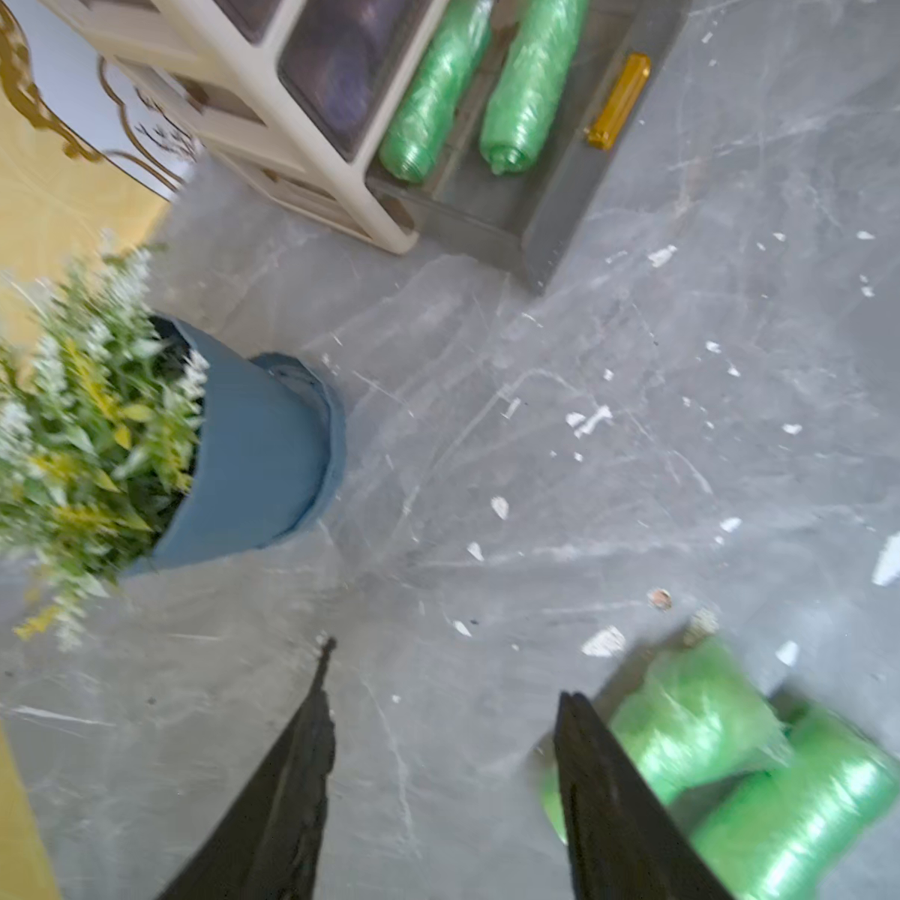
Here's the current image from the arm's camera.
- To line the green roll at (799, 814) up horizontally with the potted plant in the image, which way should it not slide, right or left?
- Right
- If the photo were rotated 180 degrees, which side of the green roll would the potted plant be on, left or right?
- Right
